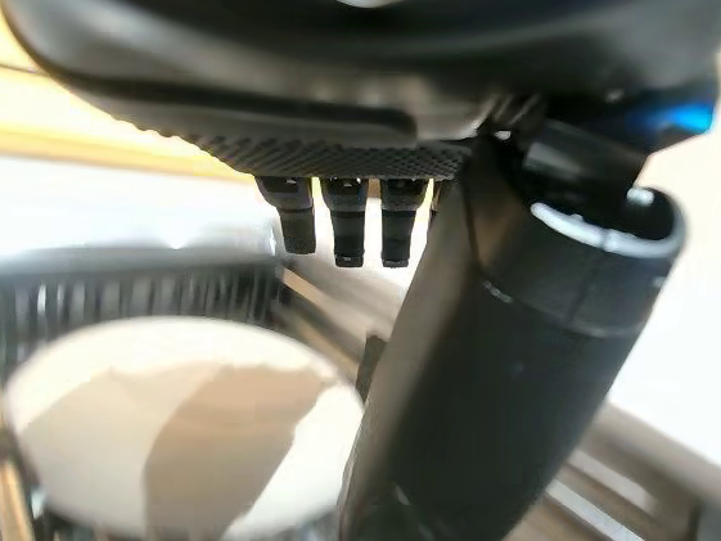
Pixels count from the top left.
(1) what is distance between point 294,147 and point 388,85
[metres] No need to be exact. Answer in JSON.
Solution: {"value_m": 0.02}
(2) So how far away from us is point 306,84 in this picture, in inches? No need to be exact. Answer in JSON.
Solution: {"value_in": 2}
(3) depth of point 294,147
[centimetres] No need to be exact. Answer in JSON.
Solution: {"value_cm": 7}
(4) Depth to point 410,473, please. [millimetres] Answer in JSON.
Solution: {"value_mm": 65}
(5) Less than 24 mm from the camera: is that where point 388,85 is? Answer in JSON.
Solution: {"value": false}
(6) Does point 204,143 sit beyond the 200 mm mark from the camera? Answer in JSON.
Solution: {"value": false}
